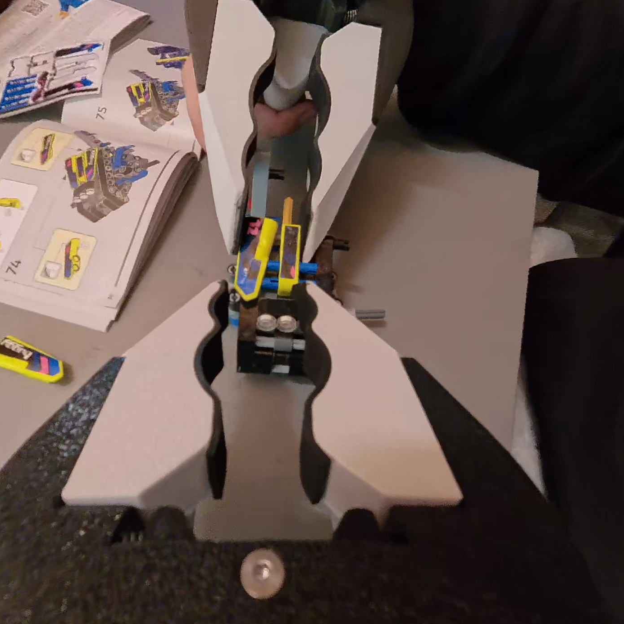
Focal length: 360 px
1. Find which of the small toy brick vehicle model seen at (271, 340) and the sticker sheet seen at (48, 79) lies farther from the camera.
the sticker sheet
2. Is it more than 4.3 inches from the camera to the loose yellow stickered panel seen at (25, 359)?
yes
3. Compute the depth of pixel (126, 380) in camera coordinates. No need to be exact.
roughly 3 inches
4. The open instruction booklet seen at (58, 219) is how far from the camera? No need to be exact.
roughly 8 inches
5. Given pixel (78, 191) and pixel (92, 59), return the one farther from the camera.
pixel (92, 59)
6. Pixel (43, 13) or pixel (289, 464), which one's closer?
pixel (289, 464)
